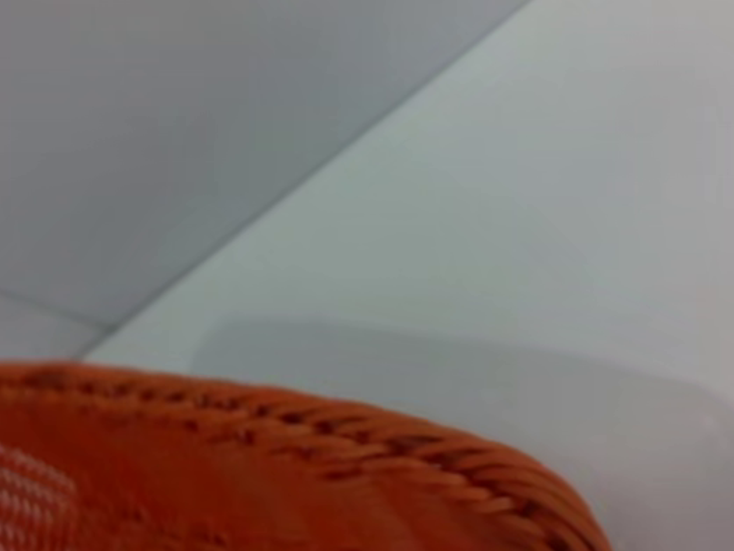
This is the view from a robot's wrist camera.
Q: Compute the depth of point x=506, y=259 in camera coordinates. [millimeters] No need to be exact.
A: 364 mm.
Q: How far apart, point to point, are point x=578, y=84 and point x=445, y=383 in millimeters? No need to be exact.
A: 140 mm.
Q: Please tell me whether point x=28, y=120 or point x=713, y=460 is farther from the camera.
A: Point x=28, y=120.
Q: Can you estimate how far point x=506, y=259 is from point x=580, y=473 in millimeters? No need to be exact.
A: 96 mm.
